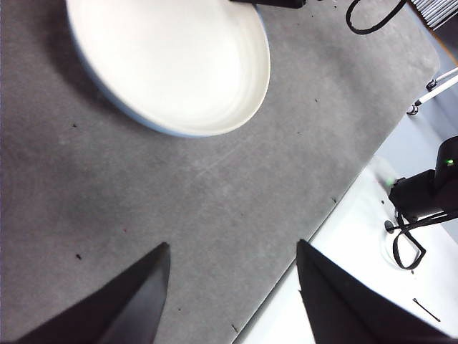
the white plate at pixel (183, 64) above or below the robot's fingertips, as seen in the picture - Above.
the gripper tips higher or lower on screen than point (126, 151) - Lower.
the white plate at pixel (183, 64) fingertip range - 0.310m.
